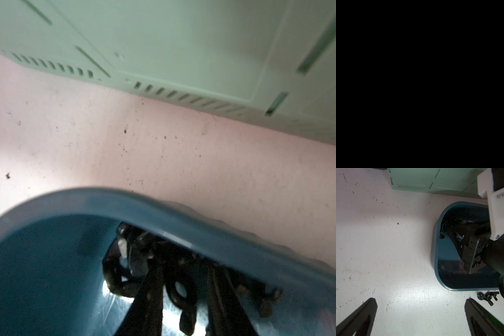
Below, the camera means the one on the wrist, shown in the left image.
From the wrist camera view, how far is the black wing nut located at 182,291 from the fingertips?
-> 14 mm
